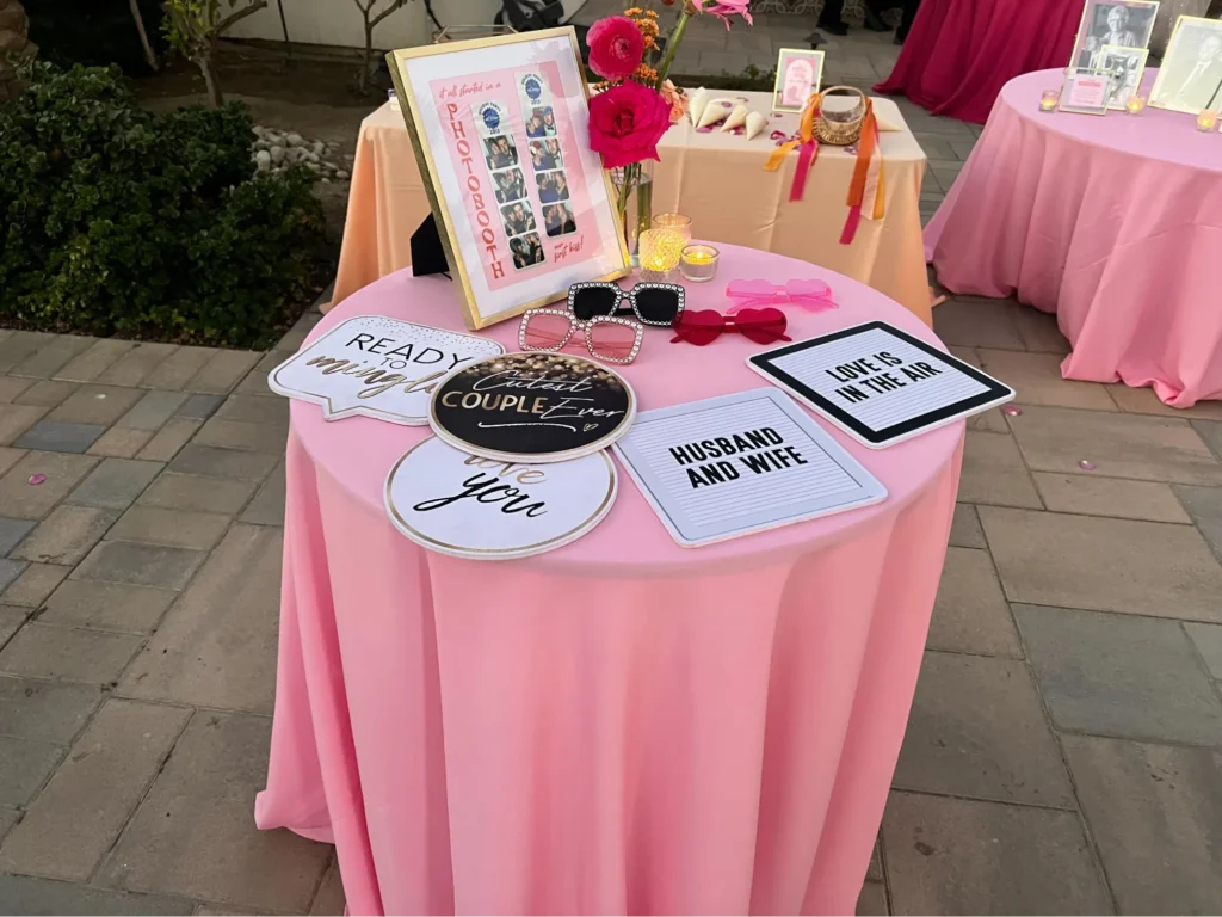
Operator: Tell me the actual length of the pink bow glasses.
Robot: 14 cm
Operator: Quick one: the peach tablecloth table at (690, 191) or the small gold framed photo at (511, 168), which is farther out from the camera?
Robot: The peach tablecloth table
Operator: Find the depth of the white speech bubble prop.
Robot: 133 cm
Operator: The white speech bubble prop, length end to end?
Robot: 27 cm
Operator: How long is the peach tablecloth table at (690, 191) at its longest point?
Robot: 129 cm
